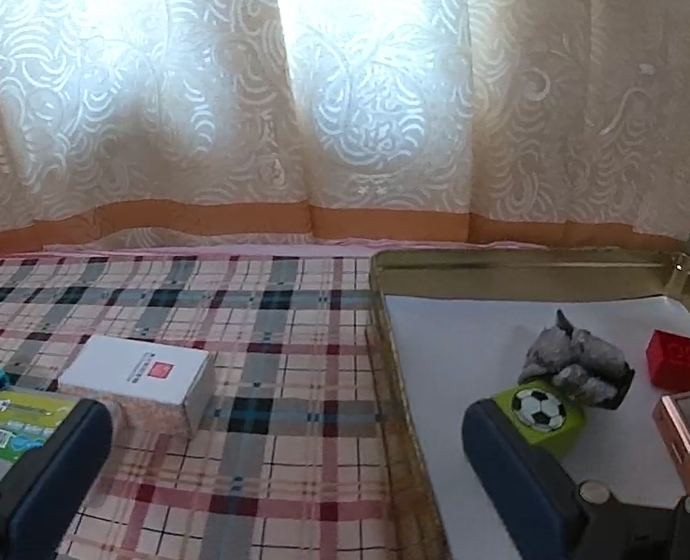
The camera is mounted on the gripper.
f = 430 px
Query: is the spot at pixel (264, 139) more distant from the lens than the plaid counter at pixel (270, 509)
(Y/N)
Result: Y
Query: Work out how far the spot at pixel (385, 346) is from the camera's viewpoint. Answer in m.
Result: Roughly 0.191 meters
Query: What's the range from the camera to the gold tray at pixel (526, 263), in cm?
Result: Roughly 27.3 centimeters
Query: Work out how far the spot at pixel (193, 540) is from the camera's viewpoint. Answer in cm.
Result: Roughly 14.1 centimeters
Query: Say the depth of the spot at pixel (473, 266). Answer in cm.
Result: Roughly 26.9 centimeters
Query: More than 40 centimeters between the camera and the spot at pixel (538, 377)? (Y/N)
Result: N
